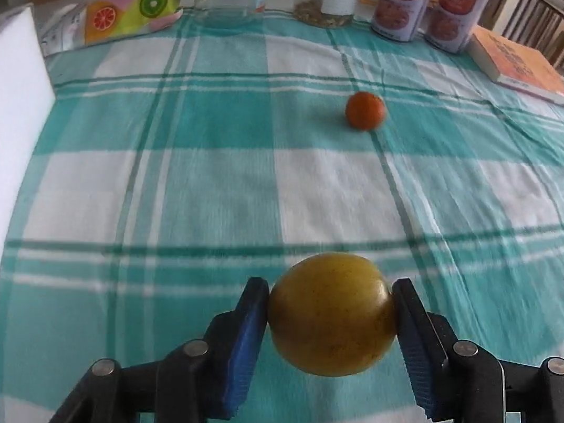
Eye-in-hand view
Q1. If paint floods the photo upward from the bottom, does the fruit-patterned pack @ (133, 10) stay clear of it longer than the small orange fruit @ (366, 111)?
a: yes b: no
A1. a: yes

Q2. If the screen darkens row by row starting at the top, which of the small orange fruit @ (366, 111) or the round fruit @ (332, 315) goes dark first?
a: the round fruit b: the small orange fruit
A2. b: the small orange fruit

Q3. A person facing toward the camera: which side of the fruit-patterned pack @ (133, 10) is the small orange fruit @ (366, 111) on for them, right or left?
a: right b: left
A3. b: left

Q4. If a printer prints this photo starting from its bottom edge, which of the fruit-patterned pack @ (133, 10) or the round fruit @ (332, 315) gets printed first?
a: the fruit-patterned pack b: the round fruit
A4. b: the round fruit

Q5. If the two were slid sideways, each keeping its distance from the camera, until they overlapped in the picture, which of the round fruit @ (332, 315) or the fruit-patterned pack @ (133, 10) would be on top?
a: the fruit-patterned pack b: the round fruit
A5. b: the round fruit

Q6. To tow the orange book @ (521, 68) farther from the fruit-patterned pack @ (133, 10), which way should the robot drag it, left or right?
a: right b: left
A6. a: right

